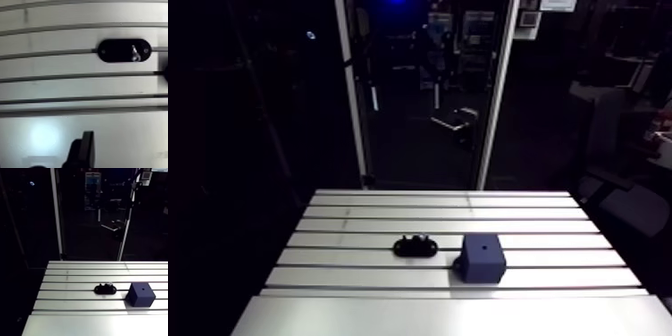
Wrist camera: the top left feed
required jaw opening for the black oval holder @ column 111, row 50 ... 4 cm
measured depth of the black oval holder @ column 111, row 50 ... 46 cm
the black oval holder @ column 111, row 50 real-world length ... 11 cm
